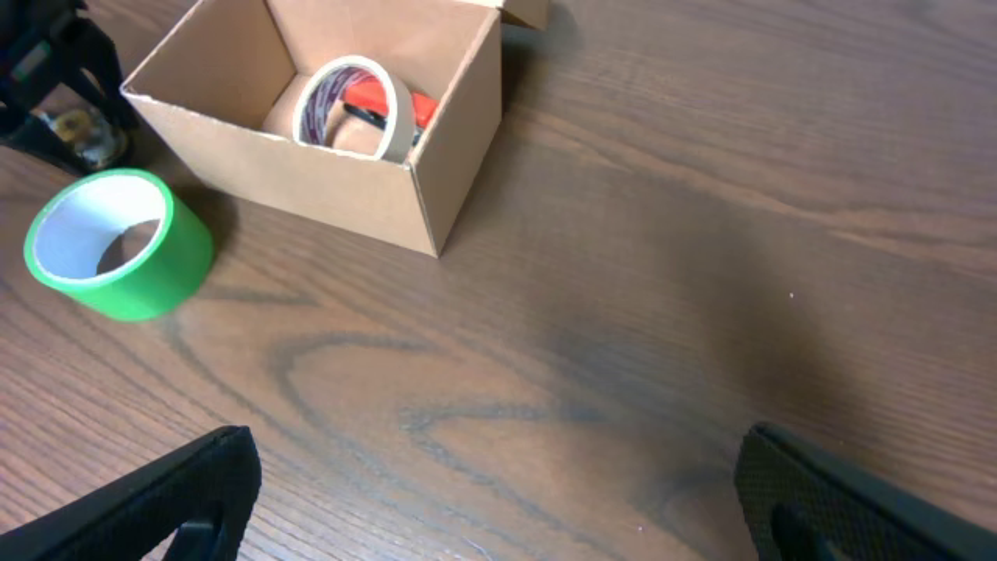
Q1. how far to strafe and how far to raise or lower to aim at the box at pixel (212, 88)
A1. left: 0.201 metres; up: 0.046 metres

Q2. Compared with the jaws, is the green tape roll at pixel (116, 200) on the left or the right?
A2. left

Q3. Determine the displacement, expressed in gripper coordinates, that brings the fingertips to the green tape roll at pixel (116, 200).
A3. left: 0.262 metres; down: 0.023 metres; forward: 0.262 metres

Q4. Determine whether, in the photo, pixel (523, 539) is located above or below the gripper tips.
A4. below

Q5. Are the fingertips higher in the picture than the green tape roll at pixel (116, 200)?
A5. no

